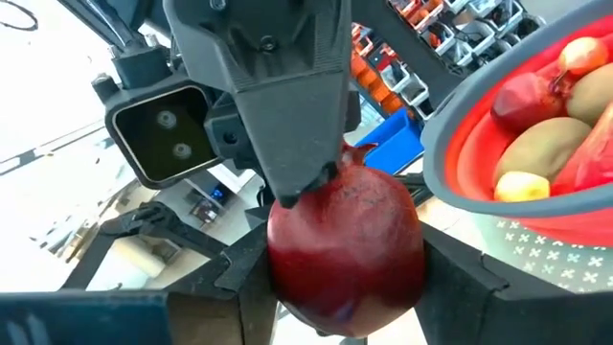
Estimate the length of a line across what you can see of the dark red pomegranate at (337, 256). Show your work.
Physical span ≈ 3.9 cm
Endpoints: (281, 300), (411, 200)
Span in pixels = √((411 - 281)² + (300 - 200)²) = 164 px
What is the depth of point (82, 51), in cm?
332.9
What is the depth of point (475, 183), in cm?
23.5
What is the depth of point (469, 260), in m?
0.070
